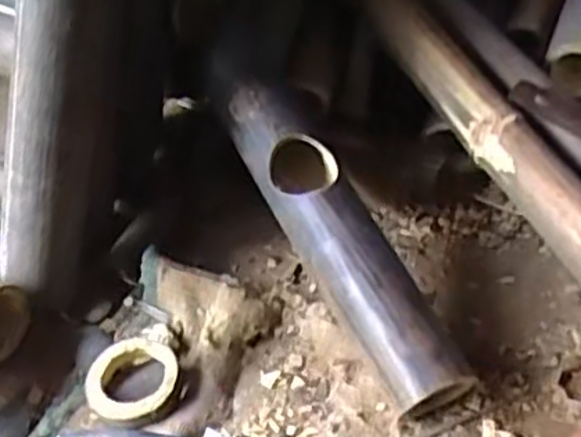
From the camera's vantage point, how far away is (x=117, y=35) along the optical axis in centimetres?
83.7

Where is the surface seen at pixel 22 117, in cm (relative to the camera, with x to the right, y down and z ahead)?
(-22.1, -8.4, 65.7)

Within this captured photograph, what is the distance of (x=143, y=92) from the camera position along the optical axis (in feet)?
2.981

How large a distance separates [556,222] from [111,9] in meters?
0.480

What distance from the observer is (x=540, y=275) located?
75.6 cm

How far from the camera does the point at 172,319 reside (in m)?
0.722

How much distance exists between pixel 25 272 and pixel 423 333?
0.353 m

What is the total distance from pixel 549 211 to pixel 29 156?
0.439 metres

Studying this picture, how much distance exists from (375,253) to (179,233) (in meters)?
0.245

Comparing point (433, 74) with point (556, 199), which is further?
point (433, 74)

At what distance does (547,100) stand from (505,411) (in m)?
0.280

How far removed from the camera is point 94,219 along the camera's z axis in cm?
81.4

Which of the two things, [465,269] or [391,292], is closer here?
[391,292]

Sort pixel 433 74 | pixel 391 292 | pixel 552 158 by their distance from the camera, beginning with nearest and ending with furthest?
pixel 391 292 → pixel 552 158 → pixel 433 74

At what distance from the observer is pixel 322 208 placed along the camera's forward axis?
0.666 metres

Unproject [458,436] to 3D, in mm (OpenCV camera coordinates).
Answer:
(131, 170, 632)

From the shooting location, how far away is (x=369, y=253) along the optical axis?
65.3cm

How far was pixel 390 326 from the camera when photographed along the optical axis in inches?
24.51

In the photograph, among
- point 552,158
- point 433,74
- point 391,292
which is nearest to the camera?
point 391,292

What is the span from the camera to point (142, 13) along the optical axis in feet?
2.830

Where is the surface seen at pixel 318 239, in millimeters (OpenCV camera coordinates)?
(23, 17, 668)

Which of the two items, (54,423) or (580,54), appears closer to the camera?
(54,423)

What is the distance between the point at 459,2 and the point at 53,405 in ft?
1.936
